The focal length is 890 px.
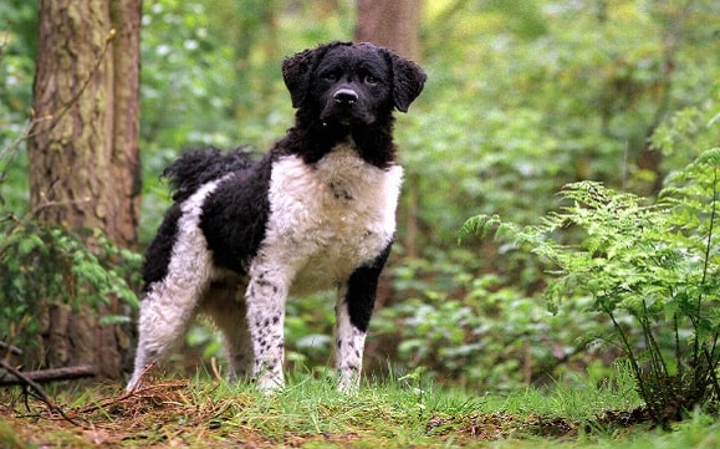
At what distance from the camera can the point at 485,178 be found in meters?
11.3

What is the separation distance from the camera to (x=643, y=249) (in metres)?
4.20

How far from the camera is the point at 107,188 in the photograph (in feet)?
22.2

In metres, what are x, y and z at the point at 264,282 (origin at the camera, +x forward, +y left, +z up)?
(5.73, 0.61, -0.37)

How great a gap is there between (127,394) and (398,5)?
7256 millimetres

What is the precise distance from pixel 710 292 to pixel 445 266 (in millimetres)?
5657

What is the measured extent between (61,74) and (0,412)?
319 centimetres

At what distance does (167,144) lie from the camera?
40.3 feet

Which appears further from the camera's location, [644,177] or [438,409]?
[644,177]

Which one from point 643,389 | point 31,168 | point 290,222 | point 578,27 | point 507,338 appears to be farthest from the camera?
point 578,27

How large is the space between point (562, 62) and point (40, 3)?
7768 millimetres

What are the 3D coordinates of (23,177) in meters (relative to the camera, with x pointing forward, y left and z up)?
(10.06, 3.73, 0.53)

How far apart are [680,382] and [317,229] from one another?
7.86ft

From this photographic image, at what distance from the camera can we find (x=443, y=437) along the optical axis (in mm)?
3997

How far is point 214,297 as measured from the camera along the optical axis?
6.70 m

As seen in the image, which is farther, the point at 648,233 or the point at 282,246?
the point at 282,246

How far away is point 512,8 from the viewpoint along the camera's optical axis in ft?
59.0

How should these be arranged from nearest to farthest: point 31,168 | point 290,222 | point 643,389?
1. point 643,389
2. point 290,222
3. point 31,168

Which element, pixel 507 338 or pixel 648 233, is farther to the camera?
pixel 507 338

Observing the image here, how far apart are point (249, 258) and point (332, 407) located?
167 cm

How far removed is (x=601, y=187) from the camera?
14.5 ft

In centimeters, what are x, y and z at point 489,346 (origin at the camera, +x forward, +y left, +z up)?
(812, -117, -111)

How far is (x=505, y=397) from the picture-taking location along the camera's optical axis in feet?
17.1
